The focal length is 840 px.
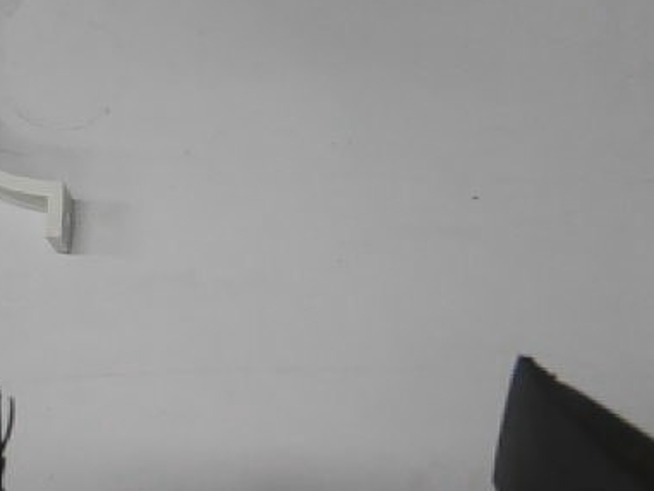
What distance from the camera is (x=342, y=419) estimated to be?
0.977 feet

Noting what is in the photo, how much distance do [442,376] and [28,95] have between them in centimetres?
18.8

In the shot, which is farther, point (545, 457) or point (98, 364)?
point (98, 364)

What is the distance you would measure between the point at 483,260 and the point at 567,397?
0.704ft

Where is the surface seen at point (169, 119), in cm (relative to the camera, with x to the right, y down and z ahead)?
(-6.1, -4.9, 32.0)

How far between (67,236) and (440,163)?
0.143 meters

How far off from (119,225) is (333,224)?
80mm

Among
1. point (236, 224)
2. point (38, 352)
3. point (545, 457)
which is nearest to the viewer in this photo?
point (545, 457)

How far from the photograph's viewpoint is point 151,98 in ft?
1.057

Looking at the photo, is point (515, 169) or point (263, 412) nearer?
point (263, 412)

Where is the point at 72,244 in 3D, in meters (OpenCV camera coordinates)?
(-0.093, 0.000, 0.303)

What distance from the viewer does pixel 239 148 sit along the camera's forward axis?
321mm

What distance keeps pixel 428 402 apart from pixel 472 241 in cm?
6.3

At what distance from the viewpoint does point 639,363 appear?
1.038 ft

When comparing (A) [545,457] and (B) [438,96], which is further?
(B) [438,96]

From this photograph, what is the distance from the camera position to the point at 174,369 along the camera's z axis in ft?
0.969

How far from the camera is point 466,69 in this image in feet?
1.121

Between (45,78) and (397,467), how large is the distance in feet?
0.643

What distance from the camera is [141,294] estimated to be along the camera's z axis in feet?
0.987

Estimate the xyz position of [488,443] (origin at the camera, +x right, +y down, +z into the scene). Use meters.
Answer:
(0.056, 0.069, 0.302)

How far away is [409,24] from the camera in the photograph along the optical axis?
1.129 ft

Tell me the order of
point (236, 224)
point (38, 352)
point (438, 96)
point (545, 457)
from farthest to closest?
1. point (438, 96)
2. point (236, 224)
3. point (38, 352)
4. point (545, 457)

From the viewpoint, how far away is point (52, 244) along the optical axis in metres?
0.290
